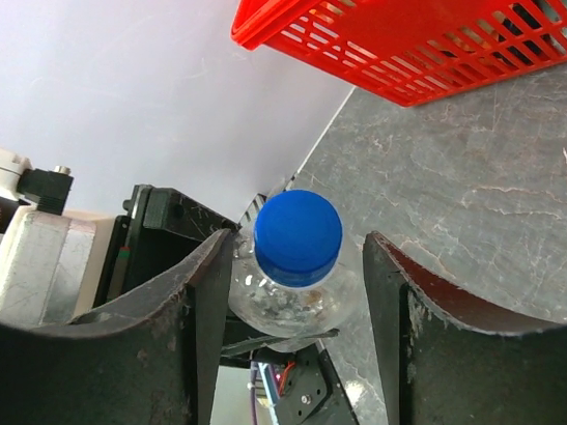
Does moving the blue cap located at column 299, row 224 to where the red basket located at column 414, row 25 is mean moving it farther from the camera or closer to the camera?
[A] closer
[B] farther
[B] farther
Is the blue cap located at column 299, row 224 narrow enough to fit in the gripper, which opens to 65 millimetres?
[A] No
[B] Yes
[B] Yes
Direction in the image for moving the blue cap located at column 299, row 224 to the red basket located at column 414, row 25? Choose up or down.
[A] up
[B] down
[A] up
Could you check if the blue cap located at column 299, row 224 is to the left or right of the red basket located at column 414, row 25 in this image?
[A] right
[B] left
[B] left
